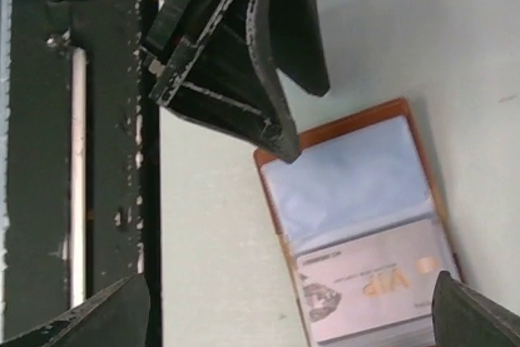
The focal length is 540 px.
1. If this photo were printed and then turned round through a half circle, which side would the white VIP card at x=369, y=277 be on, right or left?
left
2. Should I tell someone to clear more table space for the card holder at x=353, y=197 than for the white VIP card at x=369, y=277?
yes
